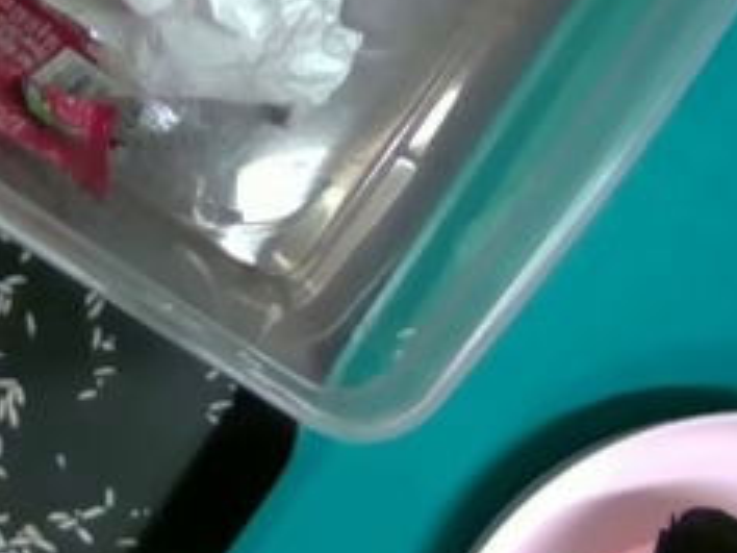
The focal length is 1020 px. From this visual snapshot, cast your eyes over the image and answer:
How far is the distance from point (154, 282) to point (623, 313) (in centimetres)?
17.5

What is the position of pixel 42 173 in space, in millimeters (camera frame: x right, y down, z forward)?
(-75, -24, 225)

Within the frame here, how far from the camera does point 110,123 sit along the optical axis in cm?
23.7

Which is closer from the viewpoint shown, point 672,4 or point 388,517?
point 672,4

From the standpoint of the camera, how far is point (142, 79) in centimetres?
25.7

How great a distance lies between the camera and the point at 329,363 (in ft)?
0.97

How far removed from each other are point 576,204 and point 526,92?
9.6cm

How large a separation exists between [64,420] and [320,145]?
110mm

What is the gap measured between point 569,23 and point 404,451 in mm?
134

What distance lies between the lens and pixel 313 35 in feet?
0.84

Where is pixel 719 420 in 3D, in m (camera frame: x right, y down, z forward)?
(0.100, 0.041, 0.323)

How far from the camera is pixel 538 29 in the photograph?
0.30 m

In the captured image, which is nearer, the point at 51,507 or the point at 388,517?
the point at 51,507

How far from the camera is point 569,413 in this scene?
1.081 feet

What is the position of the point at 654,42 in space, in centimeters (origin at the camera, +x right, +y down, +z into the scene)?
(5.7, -4.8, 21.6)

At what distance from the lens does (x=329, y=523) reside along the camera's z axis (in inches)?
12.47

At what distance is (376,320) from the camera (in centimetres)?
29.7

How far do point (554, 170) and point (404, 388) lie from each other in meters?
0.06

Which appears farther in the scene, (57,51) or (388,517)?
(388,517)

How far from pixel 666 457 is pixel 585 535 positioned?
0.03 meters

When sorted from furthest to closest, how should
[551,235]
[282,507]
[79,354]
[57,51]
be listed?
[282,507], [79,354], [57,51], [551,235]

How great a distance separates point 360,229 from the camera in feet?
0.99

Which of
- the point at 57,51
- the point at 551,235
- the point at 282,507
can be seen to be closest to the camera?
the point at 551,235
